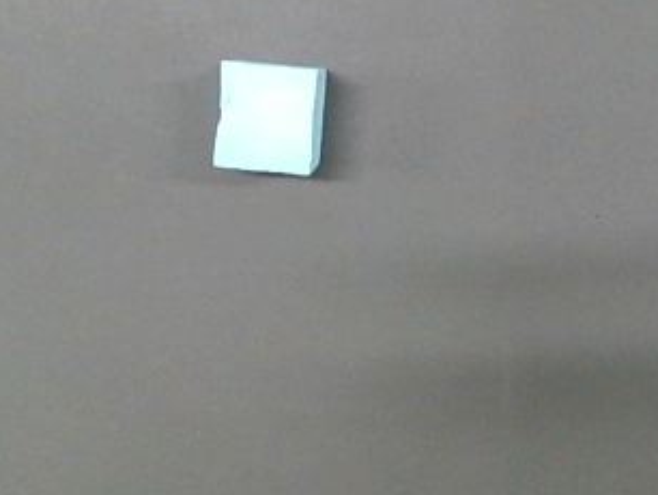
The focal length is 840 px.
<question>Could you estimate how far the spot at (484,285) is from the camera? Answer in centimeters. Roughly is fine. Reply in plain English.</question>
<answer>From where the picture was taken, the spot at (484,285) is about 56 cm away.</answer>
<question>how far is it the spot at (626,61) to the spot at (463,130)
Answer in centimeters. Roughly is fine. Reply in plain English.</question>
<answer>The estimated distance from the spot at (463,130) to the spot at (626,61) is 11 cm.</answer>
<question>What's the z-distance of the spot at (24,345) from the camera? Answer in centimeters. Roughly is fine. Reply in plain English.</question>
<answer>In camera coordinates, the spot at (24,345) has a depth of 60 cm.</answer>
